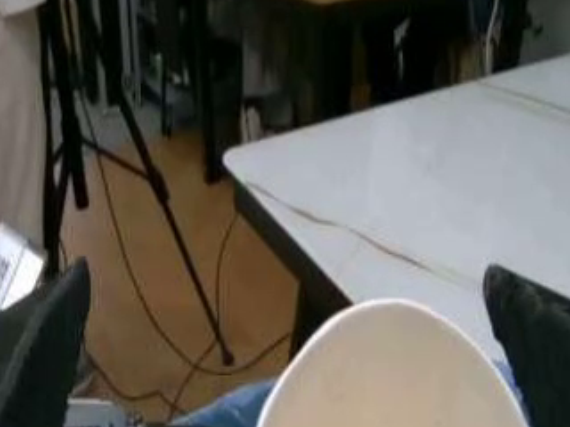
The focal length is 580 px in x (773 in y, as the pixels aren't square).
Is the spot at (x=232, y=100) in excess of 20 feet from the lens? Yes or no?
No.

Tell me the distance from the camera to the spot at (x=195, y=11).
7.8 feet.

Camera-to-spot at (x=154, y=73) range?
10.0 feet.

Which object has the greater depth, the spot at (x=255, y=303) or the spot at (x=503, y=244)?
The spot at (x=255, y=303).

What distance separates the spot at (x=171, y=112) from the camera?
9.6 feet.

